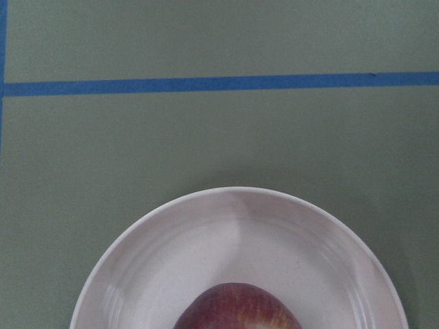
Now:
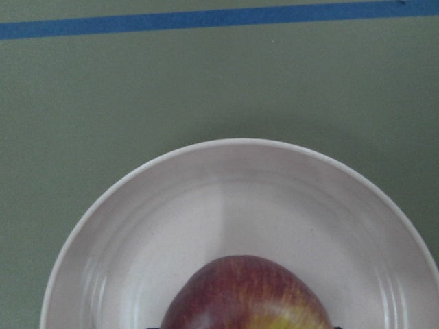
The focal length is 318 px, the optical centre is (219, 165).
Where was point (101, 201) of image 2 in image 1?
[124, 236]
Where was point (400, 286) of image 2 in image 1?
[370, 312]
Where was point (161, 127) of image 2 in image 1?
[173, 172]
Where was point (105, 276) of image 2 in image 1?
[122, 299]
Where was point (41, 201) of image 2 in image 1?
[68, 232]
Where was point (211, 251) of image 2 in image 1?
[213, 279]
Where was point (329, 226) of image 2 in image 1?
[312, 260]
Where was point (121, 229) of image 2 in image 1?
[137, 259]
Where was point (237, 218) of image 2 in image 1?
[235, 251]
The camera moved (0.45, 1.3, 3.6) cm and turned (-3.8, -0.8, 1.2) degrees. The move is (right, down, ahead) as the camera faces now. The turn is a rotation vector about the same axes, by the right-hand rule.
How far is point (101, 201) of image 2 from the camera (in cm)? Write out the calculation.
Match in image 1: (124, 236)
Lens distortion: small
Without the rotation = (124, 236) rotated by (3.8, 0.8, -1.2) degrees = (131, 216)
Disparity in x = 131 - 101 = 30 px
Pixels from centre = 131 - 219 = -88 px
Depth = (focal length * move right - pixels from centre * move ahead) / disparity = (318 * 0.45 - (-88) * 3.6) / 30 = (143.1 - (-316.8)) / 30 = 459.9 / 30 = 15.3 cm
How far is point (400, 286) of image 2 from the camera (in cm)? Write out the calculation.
Match in image 1: (370, 312)
Lens distortion: small
Without the rotation = (370, 312) rotated by (3.8, 0.8, -1.2) degrees = (374, 285)
Disparity in x = 374 - 400 = -26 px
Pixels from centre = 374 - 219 = 155 px
Depth = (focal length * move right - pixels from centre * move ahead) / disparity = (318 * 0.45 - 155 * 3.6) / (-26) = (143.1 - 558) / (-26) = -414.9 / (-26) = 16.0 cm
